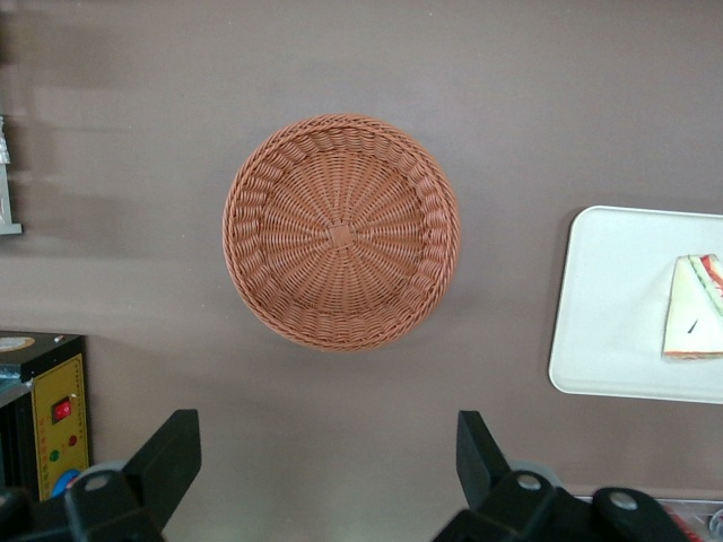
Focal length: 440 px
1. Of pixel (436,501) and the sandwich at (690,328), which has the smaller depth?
sandwich at (690,328)
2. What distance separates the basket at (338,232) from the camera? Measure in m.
0.58
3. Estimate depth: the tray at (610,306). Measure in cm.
61
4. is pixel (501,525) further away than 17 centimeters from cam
no
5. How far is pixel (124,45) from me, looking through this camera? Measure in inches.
22
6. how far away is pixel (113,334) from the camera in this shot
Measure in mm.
623
